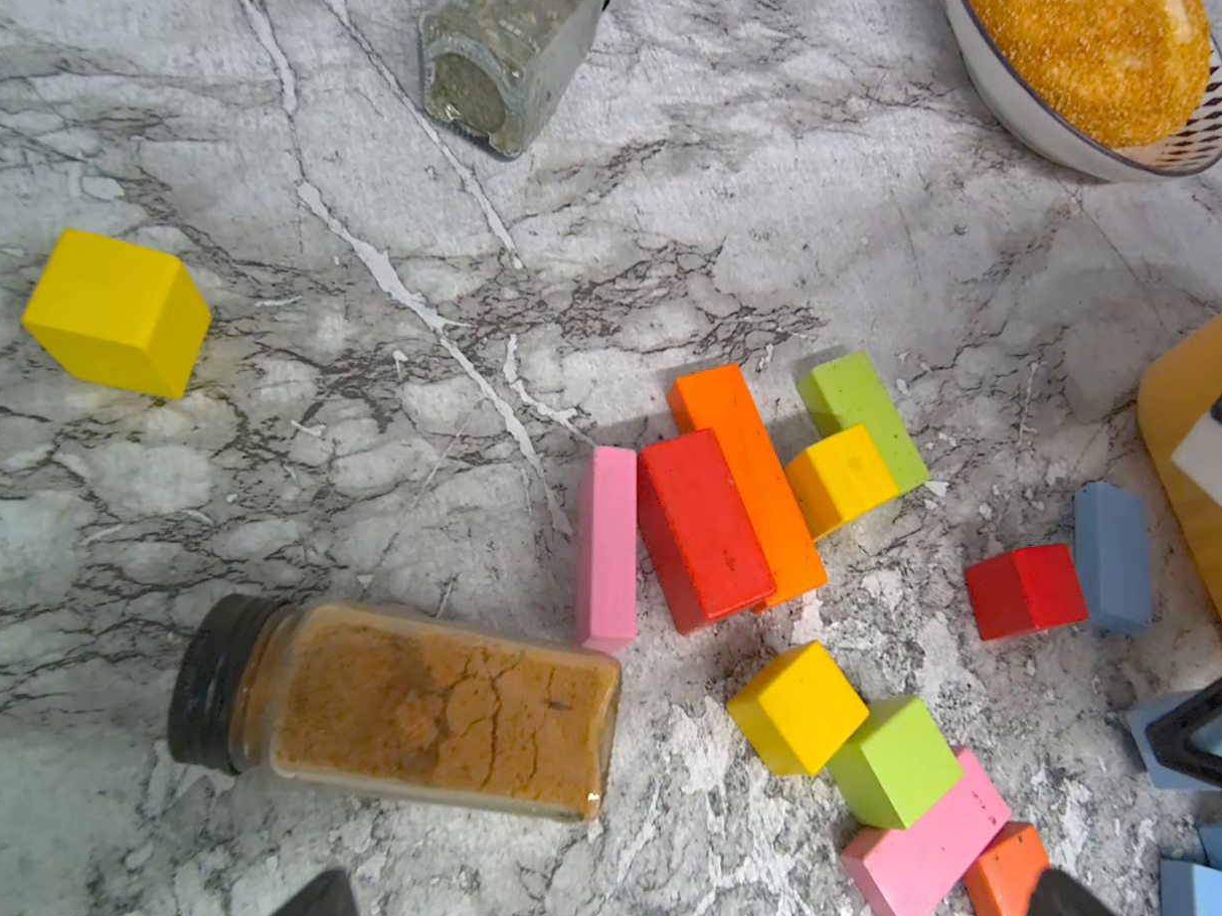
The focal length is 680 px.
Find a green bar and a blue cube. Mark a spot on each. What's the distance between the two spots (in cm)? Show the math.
Green bar: at (841, 388), depth ≈ 27.4 cm
Blue cube: at (1109, 518), depth ≈ 30.1 cm
Difference across the image ≈ 13.5 cm
Depth difference = 30.1 - 27.4 = 2.7 cm
Distance = √(difference across the image² + depth difference²) = √(13.5² + 2.7²) = 13.8 cm
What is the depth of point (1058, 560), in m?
0.264
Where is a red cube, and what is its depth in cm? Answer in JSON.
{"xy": [1022, 585], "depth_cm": 25.6}
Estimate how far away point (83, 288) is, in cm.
18.3
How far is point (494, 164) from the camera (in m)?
0.270
